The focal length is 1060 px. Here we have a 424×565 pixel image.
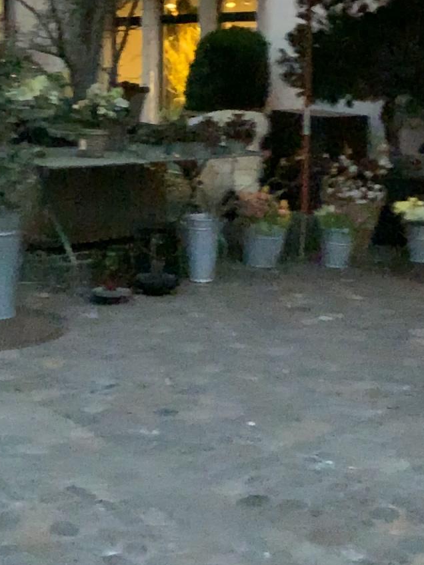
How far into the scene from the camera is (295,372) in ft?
14.8

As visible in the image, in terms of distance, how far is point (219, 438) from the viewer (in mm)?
3788

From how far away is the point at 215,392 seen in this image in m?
4.24

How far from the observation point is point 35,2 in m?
4.73

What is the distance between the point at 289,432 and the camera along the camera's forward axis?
385cm

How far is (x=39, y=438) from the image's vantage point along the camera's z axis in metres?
3.69
